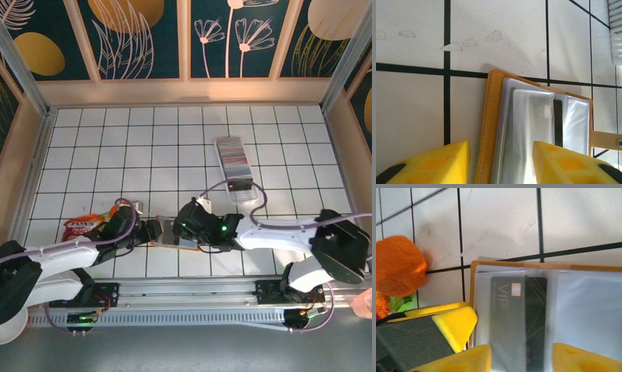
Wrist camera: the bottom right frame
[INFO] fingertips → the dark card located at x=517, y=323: 2.4 in.
